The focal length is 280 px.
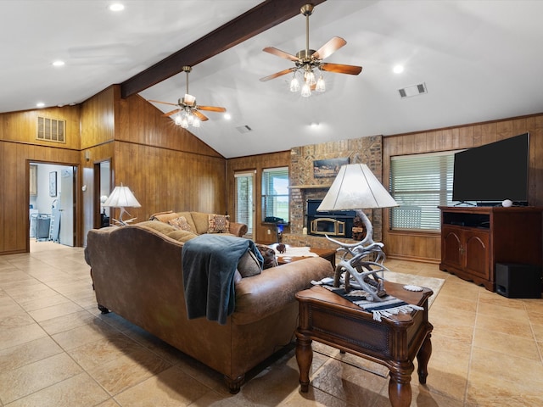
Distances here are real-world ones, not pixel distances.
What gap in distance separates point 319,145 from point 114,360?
18.8ft

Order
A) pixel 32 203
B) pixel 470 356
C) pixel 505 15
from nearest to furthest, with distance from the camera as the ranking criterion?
pixel 470 356
pixel 505 15
pixel 32 203

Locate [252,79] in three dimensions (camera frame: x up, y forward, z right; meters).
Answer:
(2.31, 5.23, -0.35)

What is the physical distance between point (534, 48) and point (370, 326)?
4145mm

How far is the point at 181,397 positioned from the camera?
1.70 meters

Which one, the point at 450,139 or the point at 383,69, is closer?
the point at 383,69

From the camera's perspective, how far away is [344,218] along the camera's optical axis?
6.27 m

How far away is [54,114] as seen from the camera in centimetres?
680

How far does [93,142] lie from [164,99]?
6.49 ft

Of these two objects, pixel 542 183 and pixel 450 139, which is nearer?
pixel 542 183

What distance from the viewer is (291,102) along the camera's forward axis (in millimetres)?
5633

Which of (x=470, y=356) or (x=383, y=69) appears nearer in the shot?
(x=470, y=356)

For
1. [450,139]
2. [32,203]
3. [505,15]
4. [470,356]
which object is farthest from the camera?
[32,203]

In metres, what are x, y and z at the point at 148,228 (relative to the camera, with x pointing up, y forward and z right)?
(-0.18, 2.04, -0.89)

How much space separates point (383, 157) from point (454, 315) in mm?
3636

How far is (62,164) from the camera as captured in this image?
23.0 ft

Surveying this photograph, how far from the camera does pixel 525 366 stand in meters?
2.04

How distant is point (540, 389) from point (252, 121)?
6116 mm

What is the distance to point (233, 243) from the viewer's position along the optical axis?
1715 millimetres

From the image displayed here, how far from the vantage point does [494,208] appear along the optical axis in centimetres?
369

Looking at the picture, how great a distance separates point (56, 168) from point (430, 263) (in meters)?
10.6

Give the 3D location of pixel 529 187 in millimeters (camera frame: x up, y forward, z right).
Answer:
(251, 4508, 4133)

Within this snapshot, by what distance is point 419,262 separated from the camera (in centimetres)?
546
